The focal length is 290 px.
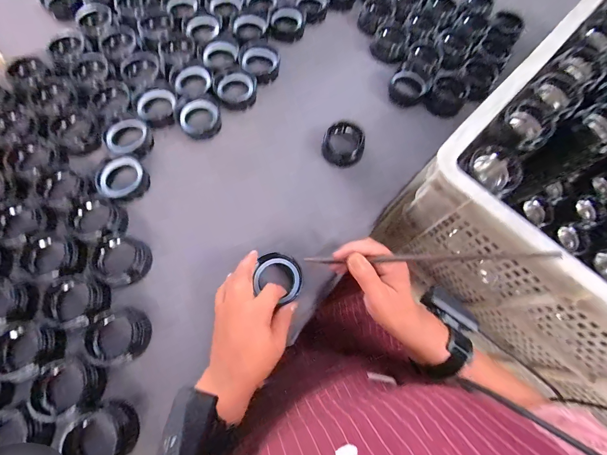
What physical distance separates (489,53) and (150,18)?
615 millimetres

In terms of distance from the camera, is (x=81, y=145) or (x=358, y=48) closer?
(x=81, y=145)

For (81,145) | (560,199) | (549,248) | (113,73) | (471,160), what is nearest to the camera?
(549,248)

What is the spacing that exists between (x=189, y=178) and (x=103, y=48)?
265mm

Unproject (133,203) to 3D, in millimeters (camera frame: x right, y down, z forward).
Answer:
(-248, -35, 427)

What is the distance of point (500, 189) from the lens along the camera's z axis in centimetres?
37.2

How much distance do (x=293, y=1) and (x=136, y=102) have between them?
0.357 m

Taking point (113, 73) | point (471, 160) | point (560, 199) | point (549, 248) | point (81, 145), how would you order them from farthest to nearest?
point (560, 199) → point (113, 73) → point (81, 145) → point (471, 160) → point (549, 248)

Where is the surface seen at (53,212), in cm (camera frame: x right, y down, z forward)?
(-33.9, -2.1, 39.7)

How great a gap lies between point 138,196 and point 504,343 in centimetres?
67.9

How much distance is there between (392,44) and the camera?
54.6cm

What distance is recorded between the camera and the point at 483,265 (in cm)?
44.3

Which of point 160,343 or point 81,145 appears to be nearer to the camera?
point 160,343

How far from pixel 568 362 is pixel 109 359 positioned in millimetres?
633

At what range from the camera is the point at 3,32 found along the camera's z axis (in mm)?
536

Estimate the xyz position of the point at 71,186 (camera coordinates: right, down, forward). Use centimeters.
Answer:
(-32.3, -5.7, 40.9)

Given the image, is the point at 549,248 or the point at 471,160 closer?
the point at 549,248

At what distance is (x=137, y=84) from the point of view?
469 millimetres

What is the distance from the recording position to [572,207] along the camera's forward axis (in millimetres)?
560

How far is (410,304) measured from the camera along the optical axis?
32.4cm

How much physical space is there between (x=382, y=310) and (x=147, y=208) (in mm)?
356

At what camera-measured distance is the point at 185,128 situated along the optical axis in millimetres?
457

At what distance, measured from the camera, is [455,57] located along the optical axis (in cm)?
54.5
